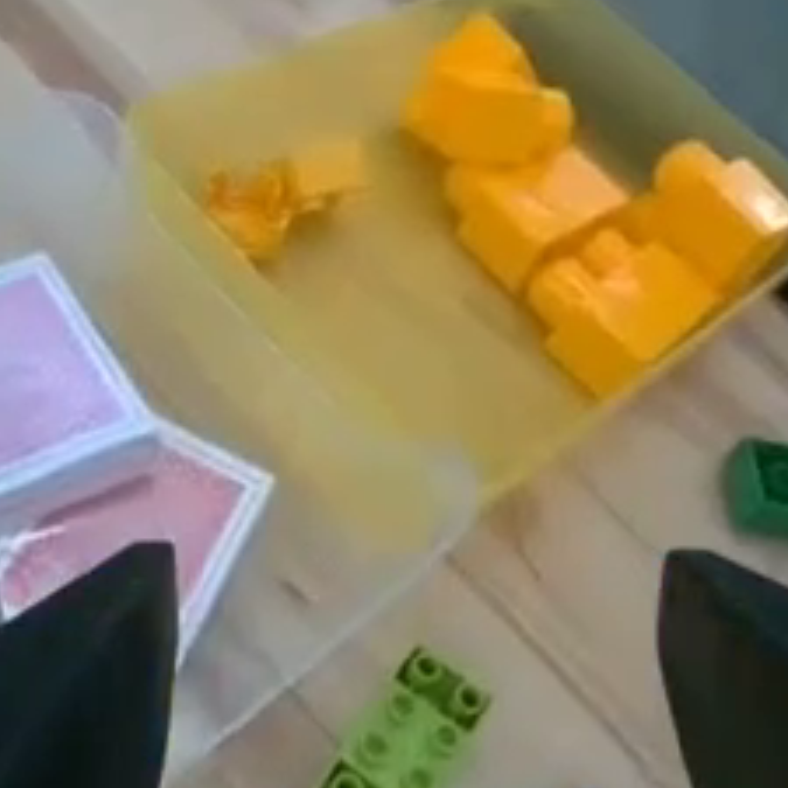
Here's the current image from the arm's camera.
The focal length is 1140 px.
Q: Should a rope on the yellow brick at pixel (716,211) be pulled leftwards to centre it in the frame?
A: yes
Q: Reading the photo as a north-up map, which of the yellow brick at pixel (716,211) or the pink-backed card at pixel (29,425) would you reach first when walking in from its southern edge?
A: the pink-backed card
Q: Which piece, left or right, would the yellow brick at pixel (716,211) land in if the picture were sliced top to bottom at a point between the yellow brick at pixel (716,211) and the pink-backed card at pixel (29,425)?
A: right
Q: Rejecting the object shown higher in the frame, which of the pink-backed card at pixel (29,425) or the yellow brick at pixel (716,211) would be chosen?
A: the pink-backed card
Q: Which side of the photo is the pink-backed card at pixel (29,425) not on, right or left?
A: right
